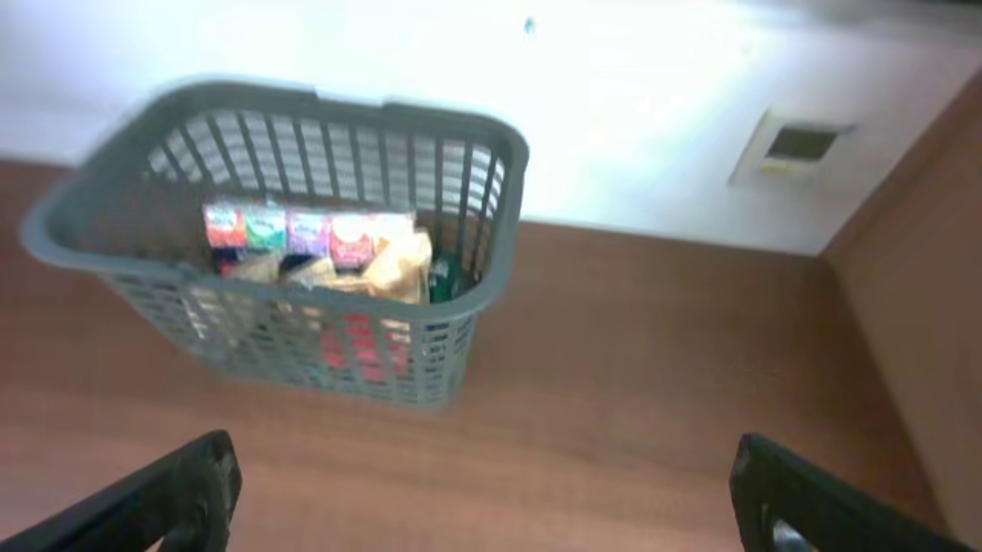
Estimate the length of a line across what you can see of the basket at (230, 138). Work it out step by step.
Physical size ≈ 43.7 cm
Edges: (48, 195), (509, 271)
Apparent size = √((509 − 48)² + (271 − 195)²) = 467 px
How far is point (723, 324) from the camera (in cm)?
77.0
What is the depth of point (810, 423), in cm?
66.7
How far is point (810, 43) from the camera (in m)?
0.622
